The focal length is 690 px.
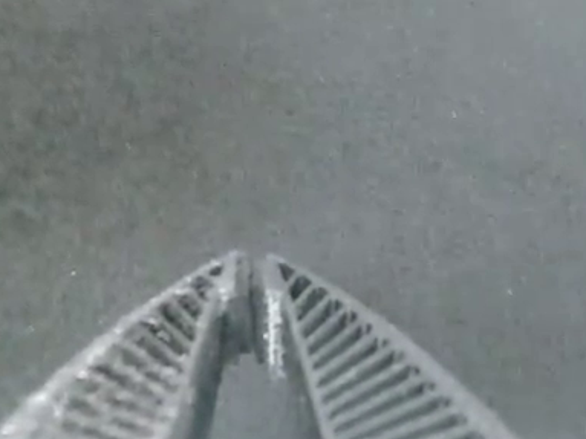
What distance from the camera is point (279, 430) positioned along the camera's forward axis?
0.574 feet

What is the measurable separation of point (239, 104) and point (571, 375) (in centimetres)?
13.6

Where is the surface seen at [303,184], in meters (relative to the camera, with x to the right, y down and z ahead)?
(0.003, -0.011, 0.215)

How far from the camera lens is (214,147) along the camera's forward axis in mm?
211

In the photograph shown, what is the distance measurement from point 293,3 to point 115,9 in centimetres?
6.4

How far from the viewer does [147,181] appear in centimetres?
19.9

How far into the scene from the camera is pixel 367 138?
0.233m

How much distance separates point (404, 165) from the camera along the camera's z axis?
232mm

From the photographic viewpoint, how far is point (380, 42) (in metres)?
0.254

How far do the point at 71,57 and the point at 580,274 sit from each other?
0.182 m

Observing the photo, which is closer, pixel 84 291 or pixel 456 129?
pixel 84 291

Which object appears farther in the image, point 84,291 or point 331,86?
point 331,86

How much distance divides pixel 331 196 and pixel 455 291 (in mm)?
49

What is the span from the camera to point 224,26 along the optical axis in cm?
23.4

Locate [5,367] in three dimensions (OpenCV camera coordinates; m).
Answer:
(-0.066, 0.034, 0.167)

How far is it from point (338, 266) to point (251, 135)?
1.96 inches

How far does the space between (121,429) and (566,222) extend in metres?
0.198

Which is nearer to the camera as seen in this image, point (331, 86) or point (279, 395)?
point (279, 395)

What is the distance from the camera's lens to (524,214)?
0.788ft

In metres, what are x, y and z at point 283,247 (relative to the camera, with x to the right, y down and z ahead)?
(-0.003, 0.008, 0.203)

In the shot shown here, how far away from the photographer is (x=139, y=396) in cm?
9.5
